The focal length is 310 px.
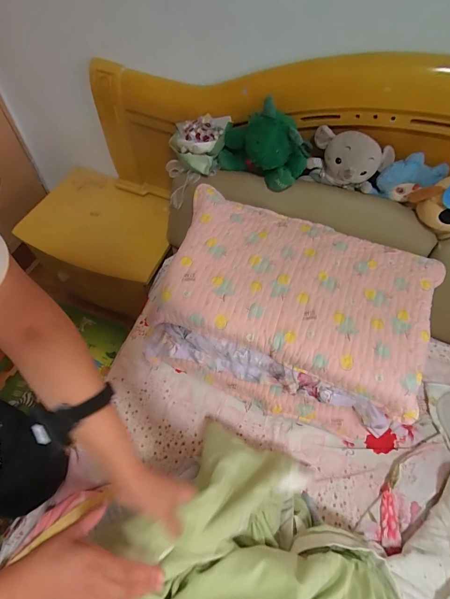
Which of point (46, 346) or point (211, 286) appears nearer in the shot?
point (46, 346)

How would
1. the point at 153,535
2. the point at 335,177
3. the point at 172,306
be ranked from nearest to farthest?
the point at 153,535 < the point at 172,306 < the point at 335,177

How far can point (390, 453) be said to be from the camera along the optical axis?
845 millimetres

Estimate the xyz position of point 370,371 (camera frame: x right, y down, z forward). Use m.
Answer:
(0.317, 0.158, 0.681)

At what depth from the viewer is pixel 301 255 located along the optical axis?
0.808 m

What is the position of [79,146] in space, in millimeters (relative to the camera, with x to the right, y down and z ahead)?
(-590, -625, 1266)

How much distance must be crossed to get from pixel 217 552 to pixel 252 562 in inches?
2.36

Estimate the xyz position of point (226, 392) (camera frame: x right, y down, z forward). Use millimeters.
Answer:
(5, 267, 891)

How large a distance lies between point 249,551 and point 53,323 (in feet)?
1.591

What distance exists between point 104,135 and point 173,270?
73.7 centimetres

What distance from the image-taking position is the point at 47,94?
3.833ft

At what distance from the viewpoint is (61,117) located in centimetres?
120.5

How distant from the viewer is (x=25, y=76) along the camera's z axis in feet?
3.807

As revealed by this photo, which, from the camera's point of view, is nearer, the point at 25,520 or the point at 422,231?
the point at 25,520

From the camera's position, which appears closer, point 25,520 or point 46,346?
point 46,346

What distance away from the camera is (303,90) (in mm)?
758

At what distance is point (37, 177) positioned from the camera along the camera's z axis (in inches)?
57.95

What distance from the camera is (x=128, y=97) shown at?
991 millimetres

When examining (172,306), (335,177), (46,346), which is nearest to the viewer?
(46,346)

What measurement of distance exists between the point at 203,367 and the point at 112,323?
35.68 inches

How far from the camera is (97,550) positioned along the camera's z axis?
386 mm

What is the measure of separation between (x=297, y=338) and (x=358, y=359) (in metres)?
0.139

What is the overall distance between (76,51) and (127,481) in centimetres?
119.7
